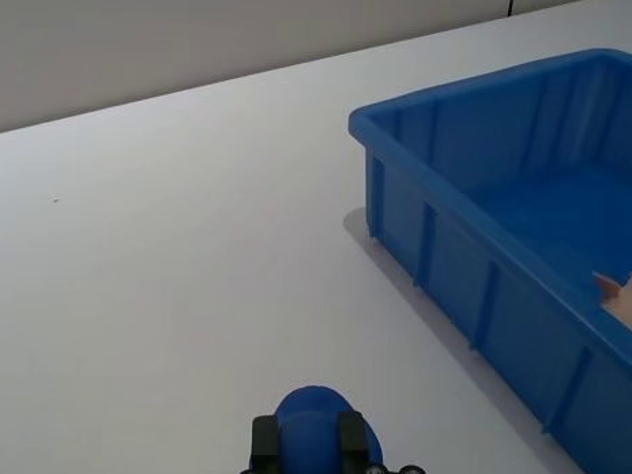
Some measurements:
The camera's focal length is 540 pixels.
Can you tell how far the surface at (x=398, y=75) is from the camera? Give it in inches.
19.0 inches.

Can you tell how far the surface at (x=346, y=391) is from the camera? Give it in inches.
8.8 inches.

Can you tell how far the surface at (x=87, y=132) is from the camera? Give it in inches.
15.8 inches.

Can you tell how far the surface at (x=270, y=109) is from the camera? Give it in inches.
16.9 inches.

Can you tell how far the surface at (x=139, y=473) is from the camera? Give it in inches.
7.6 inches.

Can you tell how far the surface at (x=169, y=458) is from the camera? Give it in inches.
7.8 inches.

